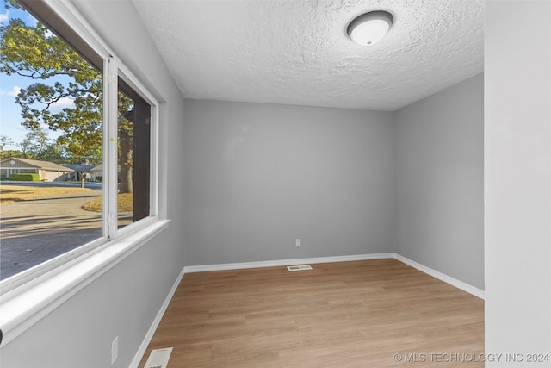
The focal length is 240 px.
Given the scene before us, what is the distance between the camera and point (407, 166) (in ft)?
12.5

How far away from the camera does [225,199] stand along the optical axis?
3561 mm

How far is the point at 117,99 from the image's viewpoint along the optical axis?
5.23 ft

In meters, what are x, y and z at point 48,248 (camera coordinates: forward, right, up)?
(1.04, -0.99, -0.28)

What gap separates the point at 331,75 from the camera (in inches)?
107

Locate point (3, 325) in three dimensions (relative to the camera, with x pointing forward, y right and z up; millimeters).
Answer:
(664, -753, -390)

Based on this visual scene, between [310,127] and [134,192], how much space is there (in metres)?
2.66

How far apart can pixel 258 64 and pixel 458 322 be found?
313 centimetres

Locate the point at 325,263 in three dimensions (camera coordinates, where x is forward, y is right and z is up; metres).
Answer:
(3.80, 0.78, -1.25)

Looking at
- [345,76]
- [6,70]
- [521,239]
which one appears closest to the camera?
[521,239]

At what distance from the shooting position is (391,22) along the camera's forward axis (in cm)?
179

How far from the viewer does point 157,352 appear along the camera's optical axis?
1.81 metres

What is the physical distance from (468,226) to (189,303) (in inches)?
130

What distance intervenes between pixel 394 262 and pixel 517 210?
141 inches

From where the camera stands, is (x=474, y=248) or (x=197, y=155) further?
(x=197, y=155)

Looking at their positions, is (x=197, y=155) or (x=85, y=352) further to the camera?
(x=197, y=155)

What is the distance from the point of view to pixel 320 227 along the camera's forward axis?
12.6 ft

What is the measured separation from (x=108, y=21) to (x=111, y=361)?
74.0 inches

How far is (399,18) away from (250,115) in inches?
88.6

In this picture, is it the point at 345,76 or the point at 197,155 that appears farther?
the point at 197,155

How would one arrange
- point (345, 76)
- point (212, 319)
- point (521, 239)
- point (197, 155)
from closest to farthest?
point (521, 239) → point (212, 319) → point (345, 76) → point (197, 155)

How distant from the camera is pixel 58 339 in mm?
956

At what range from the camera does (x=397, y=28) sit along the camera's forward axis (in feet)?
6.20
